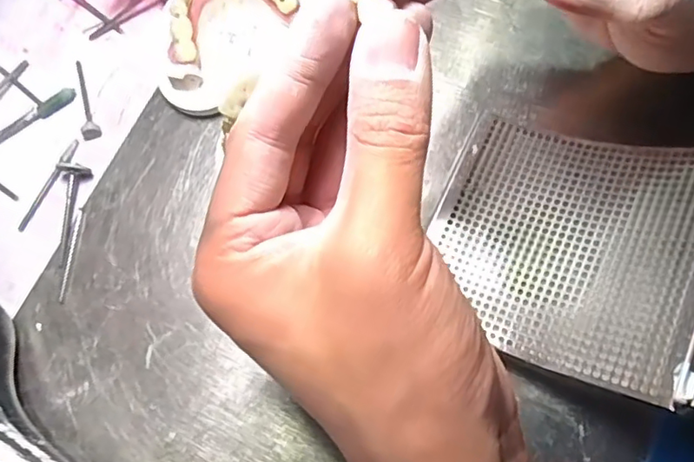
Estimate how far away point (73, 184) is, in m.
0.26
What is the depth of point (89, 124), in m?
0.28
